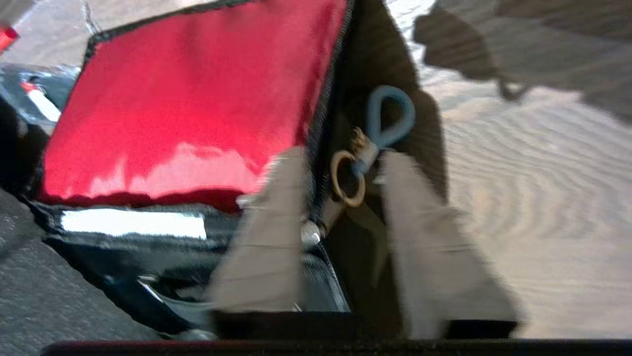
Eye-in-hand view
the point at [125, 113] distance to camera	22.9 cm
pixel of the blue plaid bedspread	not visible
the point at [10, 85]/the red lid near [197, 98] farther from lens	the point at [10, 85]
